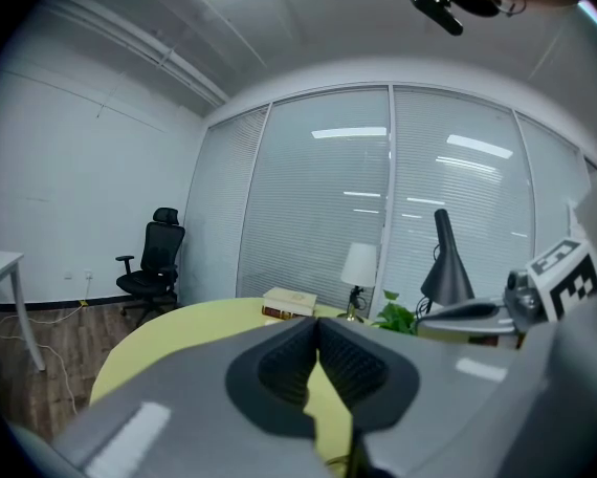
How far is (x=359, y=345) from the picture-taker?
62 mm

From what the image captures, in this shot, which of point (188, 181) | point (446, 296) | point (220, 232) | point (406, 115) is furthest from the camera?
point (188, 181)

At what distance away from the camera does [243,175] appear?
54.35 inches

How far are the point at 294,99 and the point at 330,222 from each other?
1274mm

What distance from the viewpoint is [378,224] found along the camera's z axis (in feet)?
2.845

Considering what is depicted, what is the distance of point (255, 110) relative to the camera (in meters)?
1.431

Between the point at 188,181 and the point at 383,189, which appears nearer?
the point at 383,189

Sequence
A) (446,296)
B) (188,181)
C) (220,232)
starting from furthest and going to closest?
(188,181)
(220,232)
(446,296)

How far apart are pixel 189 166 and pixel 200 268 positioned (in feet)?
4.547

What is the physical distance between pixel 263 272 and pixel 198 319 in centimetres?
68.8

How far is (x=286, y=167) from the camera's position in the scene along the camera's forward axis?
117.7 centimetres

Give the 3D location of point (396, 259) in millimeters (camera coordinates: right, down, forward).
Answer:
(572, 122, 819)

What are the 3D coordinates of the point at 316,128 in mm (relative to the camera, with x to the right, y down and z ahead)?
(131, -875, 1086)

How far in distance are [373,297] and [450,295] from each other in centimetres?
65.1

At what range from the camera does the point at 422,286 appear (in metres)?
0.309

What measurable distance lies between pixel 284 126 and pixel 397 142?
3.111 feet

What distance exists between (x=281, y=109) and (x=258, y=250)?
1337 millimetres

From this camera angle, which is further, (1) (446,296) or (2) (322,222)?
(2) (322,222)

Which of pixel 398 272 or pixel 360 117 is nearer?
pixel 398 272

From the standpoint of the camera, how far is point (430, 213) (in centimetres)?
74.0

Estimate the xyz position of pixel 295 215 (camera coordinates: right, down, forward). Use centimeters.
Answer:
(-2.0, -16.8, 111.2)

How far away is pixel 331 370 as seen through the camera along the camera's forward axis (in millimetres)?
80

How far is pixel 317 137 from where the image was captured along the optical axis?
3.535 ft
